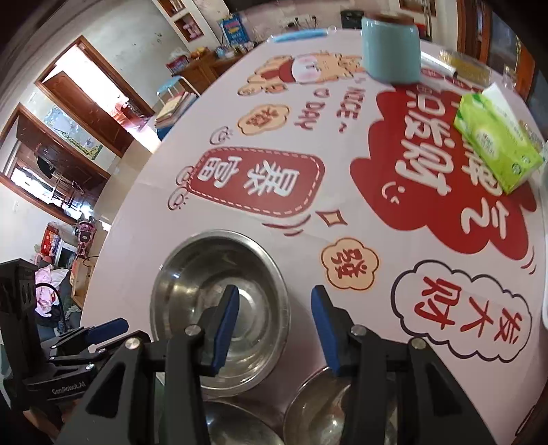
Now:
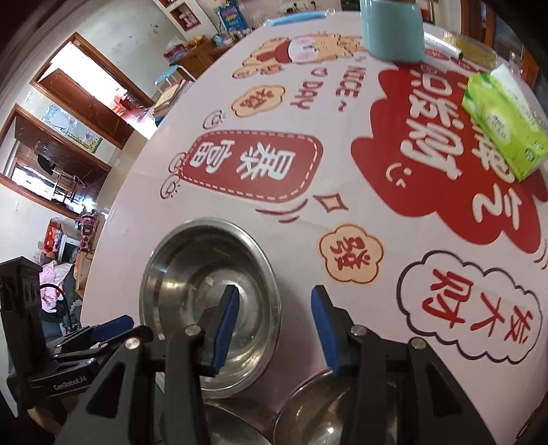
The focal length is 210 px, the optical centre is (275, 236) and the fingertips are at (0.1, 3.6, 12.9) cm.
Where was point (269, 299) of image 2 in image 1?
[279, 303]
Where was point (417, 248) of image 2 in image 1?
[409, 257]
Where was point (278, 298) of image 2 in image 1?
[287, 302]
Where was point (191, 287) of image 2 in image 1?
[201, 294]
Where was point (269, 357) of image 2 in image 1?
[276, 358]
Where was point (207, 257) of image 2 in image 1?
[216, 266]
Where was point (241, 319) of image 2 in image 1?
[247, 323]
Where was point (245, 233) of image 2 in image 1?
[257, 244]
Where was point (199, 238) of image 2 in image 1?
[210, 248]
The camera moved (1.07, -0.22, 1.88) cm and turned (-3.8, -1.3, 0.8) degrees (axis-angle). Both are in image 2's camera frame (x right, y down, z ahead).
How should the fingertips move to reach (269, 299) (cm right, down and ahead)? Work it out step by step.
Same point in image 1: (279, 303)
Lens distortion: small
Without the rotation = (279, 303) rotated by (3.8, 1.3, -0.8) degrees = (284, 288)
Shift in x = 284 − 269 = 15 px
Pixels from centre = 284 − 275 = 9 px
Depth = (focal length × move right − pixels from centre × move ahead) / shift = (210 × 1.07 − 9 × 1.88) / 15 = (224.7 − 16.92) / 15 = 207.78 / 15 = 13.9 cm
Right of the camera = (x − centre x) × depth / focal length = (269 − 275) × 13.9 / 210 = -0.4 cm
Down from the camera = (y − centre y) × depth / focal length = (299 − 236) × 13.9 / 210 = 4.2 cm
Offset = (right, down, depth) − fingertips = (-0.4, 4.2, 13.9) − (0.1, 3.6, 12.9) = (-0.5, 0.6, 1.0) cm
Between the fingers? maybe
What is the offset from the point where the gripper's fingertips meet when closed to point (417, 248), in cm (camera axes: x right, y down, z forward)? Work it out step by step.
Same point in image 1: (409, 257)
Lens distortion: too large to triangulate
Depth ≈ 14.9 cm
Right of the camera ≈ 12.1 cm
Down from the camera ≈ 1.0 cm
Offset = (right, down, depth) − fingertips = (12.1, 1.0, 14.9) − (0.1, 3.6, 12.9) = (12.0, -2.6, 2.0) cm
Between the fingers? no
